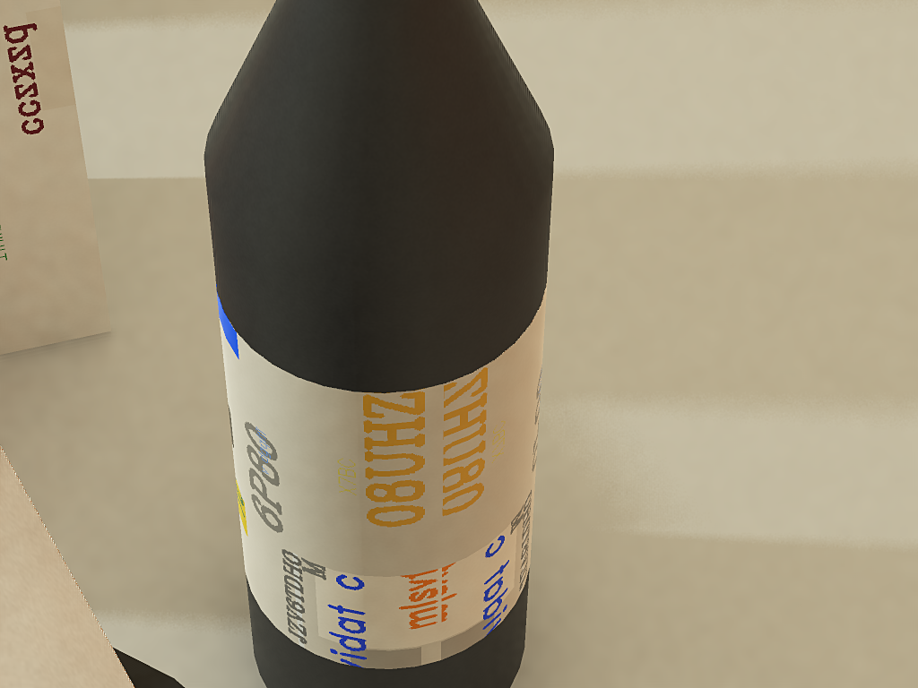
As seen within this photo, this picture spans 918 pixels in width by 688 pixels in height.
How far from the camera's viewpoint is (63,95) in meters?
0.63

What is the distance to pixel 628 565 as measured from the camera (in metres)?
0.65

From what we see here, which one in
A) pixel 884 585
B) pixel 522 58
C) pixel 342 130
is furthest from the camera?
pixel 522 58

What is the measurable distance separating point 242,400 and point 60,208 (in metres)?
0.16

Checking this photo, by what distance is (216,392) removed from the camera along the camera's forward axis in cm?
69.2

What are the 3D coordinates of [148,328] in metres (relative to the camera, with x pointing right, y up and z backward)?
(-0.096, 0.005, -0.709)

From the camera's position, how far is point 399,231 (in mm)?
466

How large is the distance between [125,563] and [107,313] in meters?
0.09

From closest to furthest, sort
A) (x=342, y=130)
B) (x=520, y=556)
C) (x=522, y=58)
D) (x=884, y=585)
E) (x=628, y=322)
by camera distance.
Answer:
(x=342, y=130) → (x=520, y=556) → (x=884, y=585) → (x=628, y=322) → (x=522, y=58)

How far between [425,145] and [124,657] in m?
0.12

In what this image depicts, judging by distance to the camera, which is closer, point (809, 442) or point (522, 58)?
point (809, 442)

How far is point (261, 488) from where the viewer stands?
1.791 ft

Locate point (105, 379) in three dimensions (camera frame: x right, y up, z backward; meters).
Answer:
(-0.108, -0.011, -0.695)

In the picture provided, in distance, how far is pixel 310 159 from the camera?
0.46 metres

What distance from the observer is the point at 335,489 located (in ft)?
1.73

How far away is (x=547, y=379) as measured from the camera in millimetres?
697

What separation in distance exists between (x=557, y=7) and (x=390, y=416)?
338 millimetres

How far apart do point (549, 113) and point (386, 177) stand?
1.049ft

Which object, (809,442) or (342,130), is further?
(809,442)

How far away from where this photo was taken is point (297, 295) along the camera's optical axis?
0.48m

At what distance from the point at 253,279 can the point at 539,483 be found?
0.670 ft

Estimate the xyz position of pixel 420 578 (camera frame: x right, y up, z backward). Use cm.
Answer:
(-0.9, -5.7, -55.3)
